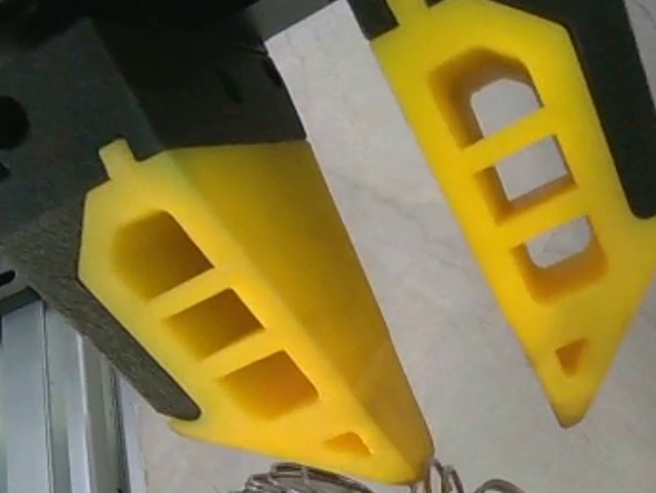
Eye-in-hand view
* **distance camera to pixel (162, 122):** 3.6 inches
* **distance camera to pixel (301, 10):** 5.1 inches
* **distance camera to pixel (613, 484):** 8.2 inches
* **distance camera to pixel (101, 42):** 3.5 inches
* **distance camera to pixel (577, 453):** 8.5 inches
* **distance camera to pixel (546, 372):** 3.9 inches
